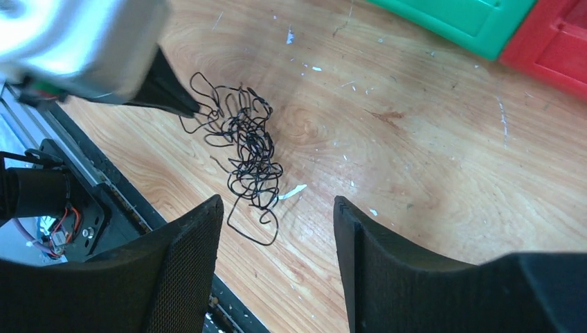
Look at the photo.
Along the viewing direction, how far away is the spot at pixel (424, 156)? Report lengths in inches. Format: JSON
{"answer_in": 8.1}
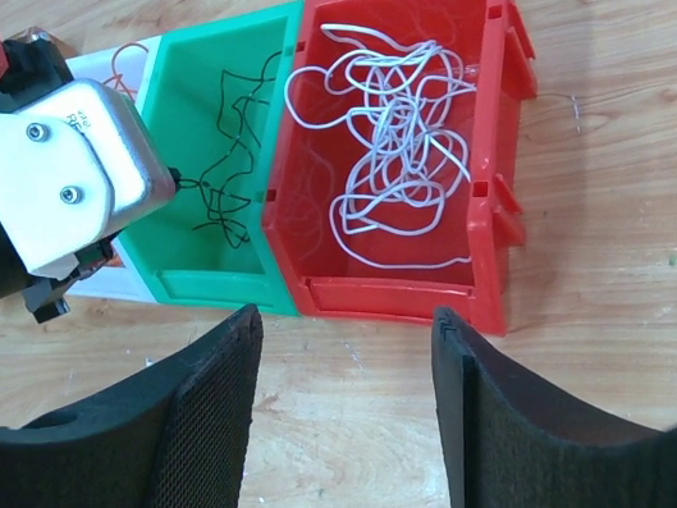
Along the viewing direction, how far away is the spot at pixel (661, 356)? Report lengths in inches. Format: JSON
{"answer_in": 9.8}
